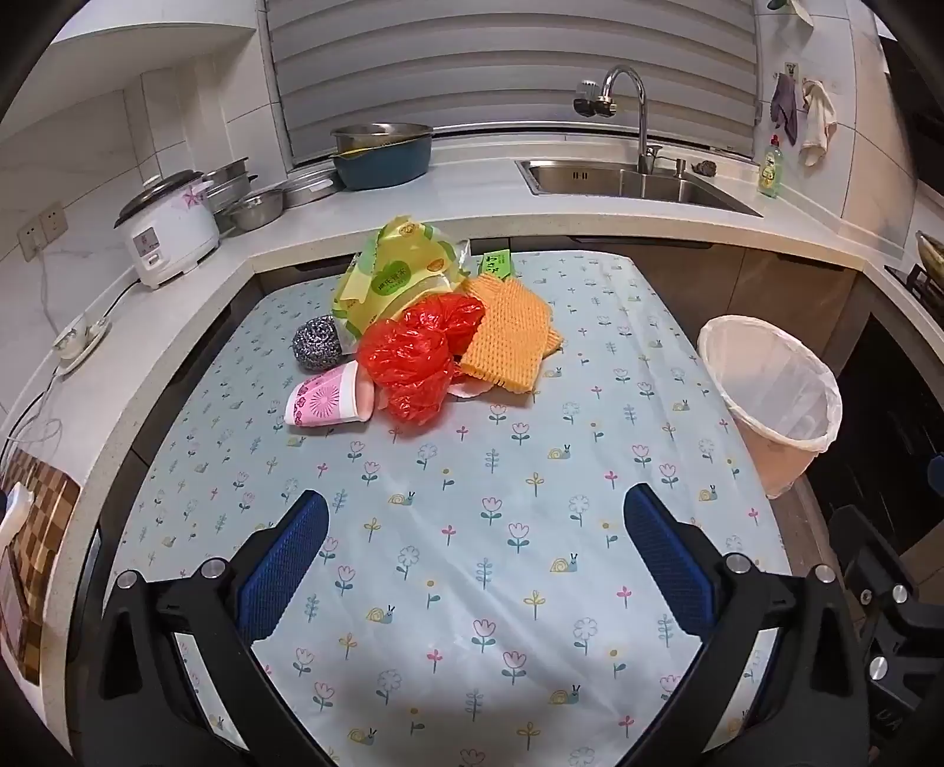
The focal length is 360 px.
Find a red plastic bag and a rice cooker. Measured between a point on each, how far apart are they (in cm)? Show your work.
Red plastic bag: pixel (457, 315), depth ≈ 35.5 cm
Rice cooker: pixel (182, 241), depth ≈ 56.0 cm
Offset in the image plane ≈ 67.0 cm
Depth offset = 56.0 − 35.5 = 20.5 cm
Distance = √(offset in the image plane² + depth offset²) = √(67.0² + 20.5²) = 70.1 cm
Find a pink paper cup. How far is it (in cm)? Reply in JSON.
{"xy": [339, 395], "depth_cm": 32.3}
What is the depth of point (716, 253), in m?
0.579
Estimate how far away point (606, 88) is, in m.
0.595
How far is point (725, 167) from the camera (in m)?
0.877
